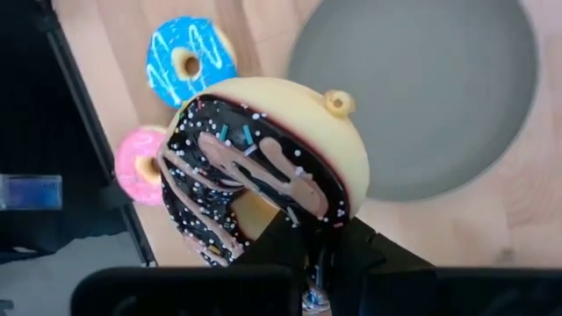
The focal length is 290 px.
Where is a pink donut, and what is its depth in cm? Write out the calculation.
Location: (137, 171)
Edge pixels: (138, 201), (141, 127)
Size in pixels = √((141 − 138)² + (201 − 127)²) = 74 px
Real size ≈ 7.5 cm
Distance = focal length × real size / size in pixels = 290 × 7.5 / 74 = 29.4 cm
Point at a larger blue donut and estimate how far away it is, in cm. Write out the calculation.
Location: (188, 33)
Edge pixels: (148, 78), (220, 38)
Size in pixels = √((220 − 148)² + (78 − 38)²) = 82 px
Real size ≈ 7.5 cm
Distance = focal length × real size / size in pixels = 290 × 7.5 / 82 = 26.5 cm
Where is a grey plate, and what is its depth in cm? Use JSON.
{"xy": [430, 58], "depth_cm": 24.0}
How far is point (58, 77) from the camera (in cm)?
29.6
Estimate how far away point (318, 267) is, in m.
0.084
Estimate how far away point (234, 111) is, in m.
0.079
